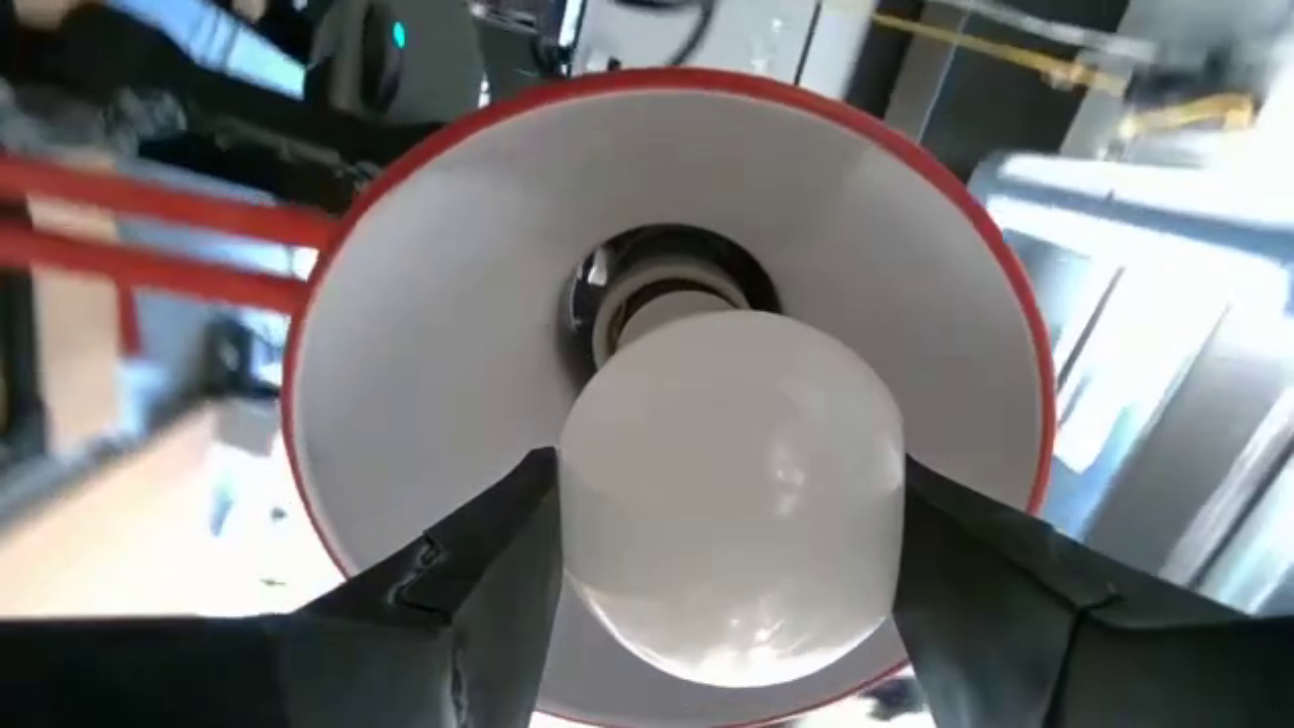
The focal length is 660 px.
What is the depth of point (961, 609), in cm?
7.6
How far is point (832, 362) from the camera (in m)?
0.10
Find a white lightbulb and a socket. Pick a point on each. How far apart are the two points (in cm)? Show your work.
White lightbulb: pixel (728, 486), depth ≈ 9.2 cm
Socket: pixel (652, 294), depth ≈ 13.6 cm
Difference across the image ≈ 3.4 cm
Depth difference = 13.6 - 9.2 = 4.4 cm
Straight-line distance = √(difference across the image² + depth difference²) = √(3.4² + 4.4²) = 5.6 cm
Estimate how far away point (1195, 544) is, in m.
1.49
